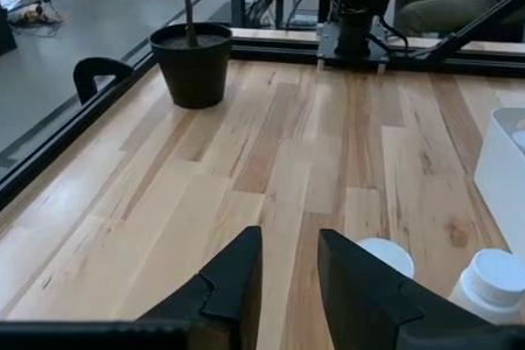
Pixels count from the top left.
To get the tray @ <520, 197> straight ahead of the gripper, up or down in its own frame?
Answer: down
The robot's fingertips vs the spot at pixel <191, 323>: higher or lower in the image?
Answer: higher
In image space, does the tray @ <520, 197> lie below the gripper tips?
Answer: no
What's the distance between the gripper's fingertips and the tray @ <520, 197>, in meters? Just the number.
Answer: 0.314
